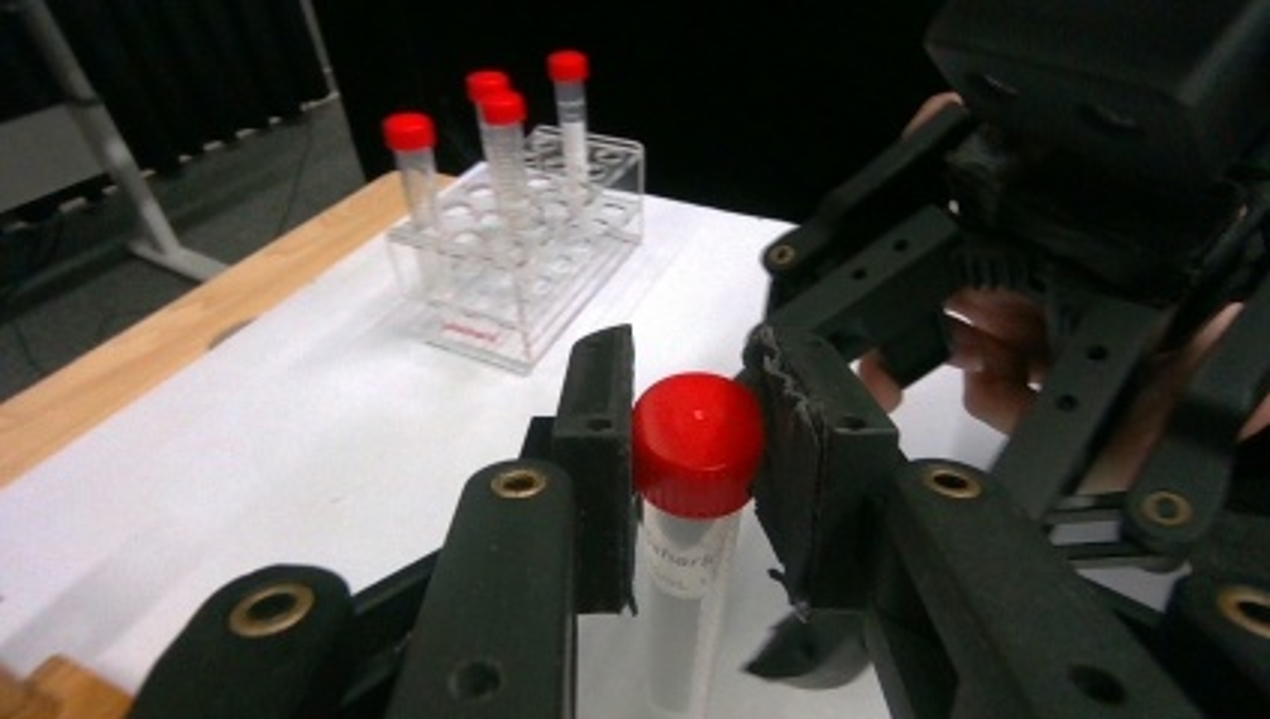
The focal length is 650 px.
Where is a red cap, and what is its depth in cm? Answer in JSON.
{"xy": [699, 417], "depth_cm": 8.6}
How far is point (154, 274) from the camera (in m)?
1.547
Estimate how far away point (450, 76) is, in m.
1.318
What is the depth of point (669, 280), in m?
0.430
